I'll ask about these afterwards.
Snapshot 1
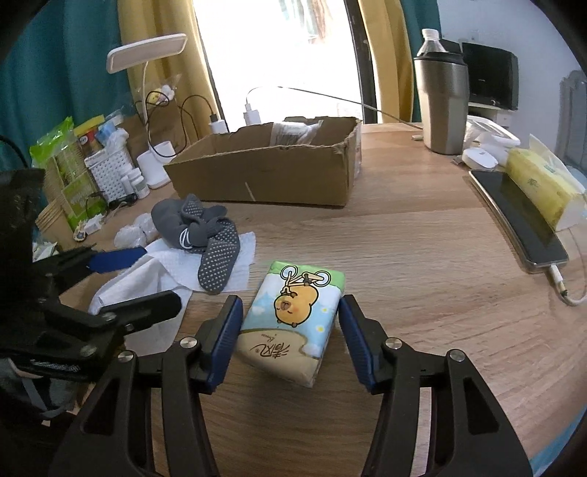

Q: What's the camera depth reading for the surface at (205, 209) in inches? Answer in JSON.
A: {"value_in": 10.1}
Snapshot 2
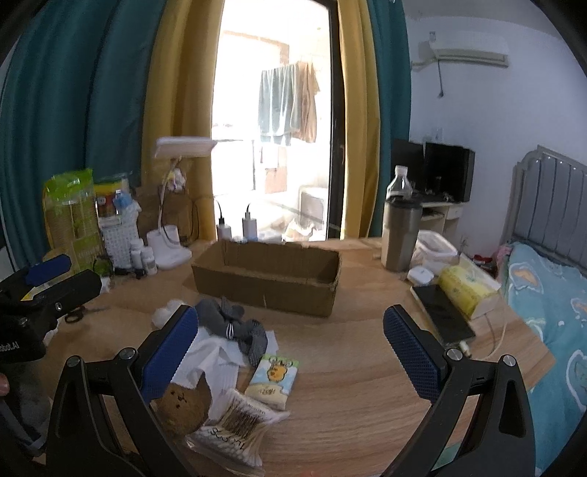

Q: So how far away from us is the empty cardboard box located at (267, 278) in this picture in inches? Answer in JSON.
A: {"value_in": 13.4}
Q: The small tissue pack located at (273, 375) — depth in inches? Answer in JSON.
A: {"value_in": 8.7}
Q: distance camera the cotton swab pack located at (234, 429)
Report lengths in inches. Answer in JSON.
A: {"value_in": 6.0}
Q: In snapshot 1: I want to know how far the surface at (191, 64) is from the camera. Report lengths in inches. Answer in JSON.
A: {"value_in": 17.0}
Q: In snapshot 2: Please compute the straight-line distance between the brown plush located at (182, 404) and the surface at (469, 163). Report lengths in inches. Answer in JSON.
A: {"value_in": 80.9}
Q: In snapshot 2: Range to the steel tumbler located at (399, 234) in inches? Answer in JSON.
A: {"value_in": 17.2}
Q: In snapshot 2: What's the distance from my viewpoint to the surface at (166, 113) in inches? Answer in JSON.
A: {"value_in": 21.2}
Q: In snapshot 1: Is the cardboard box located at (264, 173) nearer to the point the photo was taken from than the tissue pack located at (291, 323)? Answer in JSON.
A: {"value": false}
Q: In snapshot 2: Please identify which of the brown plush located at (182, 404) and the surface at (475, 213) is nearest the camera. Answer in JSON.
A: {"value": "brown plush located at (182, 404)"}
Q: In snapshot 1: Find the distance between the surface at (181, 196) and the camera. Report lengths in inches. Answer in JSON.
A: {"value_in": 12.5}
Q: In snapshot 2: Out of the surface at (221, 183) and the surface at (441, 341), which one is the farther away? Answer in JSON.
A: {"value": "surface at (221, 183)"}
